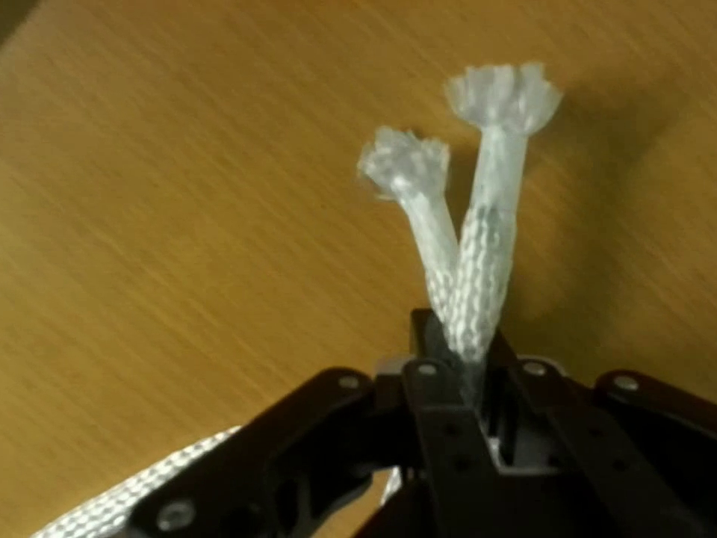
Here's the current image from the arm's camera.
depth at pixel [573, 347] ... 7 in
depth at pixel [108, 268] ... 7 in
depth at pixel [582, 134] ... 6 in
depth at pixel [226, 386] ... 7 in
depth at pixel [187, 181] ... 7 in
